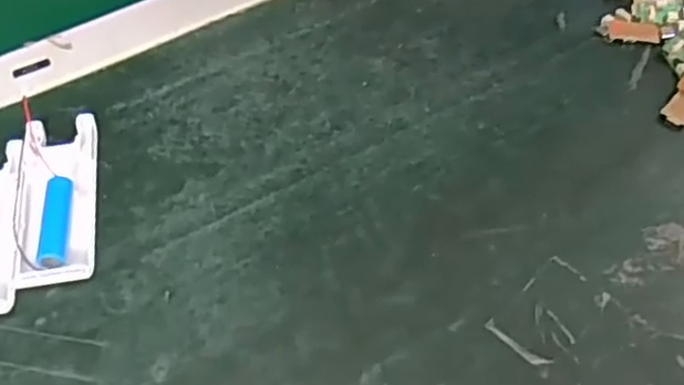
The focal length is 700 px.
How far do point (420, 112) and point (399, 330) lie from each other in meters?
0.138

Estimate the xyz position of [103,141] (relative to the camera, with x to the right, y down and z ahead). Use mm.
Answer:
(-140, -30, 401)

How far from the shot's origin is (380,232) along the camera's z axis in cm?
36.9

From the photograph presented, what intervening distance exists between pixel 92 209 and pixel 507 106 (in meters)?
0.245

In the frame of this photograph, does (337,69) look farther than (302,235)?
Yes

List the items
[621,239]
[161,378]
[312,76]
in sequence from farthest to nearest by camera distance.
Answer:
[312,76] > [621,239] > [161,378]

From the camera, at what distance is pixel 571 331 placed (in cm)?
34.0

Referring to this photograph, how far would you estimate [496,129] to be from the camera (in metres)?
0.406

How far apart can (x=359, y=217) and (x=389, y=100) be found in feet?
0.276

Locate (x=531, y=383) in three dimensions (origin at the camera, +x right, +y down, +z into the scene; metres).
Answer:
(0.088, 0.088, 0.326)

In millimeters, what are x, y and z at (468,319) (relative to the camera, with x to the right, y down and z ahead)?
(62, 62, 343)

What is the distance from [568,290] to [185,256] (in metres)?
0.196

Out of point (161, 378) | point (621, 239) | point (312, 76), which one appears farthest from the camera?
point (312, 76)

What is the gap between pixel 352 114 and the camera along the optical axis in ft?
1.359

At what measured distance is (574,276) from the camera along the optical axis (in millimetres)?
356

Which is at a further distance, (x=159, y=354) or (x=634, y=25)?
(x=634, y=25)

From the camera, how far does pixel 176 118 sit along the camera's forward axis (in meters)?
0.413

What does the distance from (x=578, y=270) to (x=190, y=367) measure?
19.9 cm

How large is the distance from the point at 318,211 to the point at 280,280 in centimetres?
4.5

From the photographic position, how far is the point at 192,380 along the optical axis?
12.84 inches

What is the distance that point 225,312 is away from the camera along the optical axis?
34.5cm

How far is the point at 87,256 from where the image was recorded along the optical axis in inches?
14.01

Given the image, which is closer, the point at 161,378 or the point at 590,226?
the point at 161,378
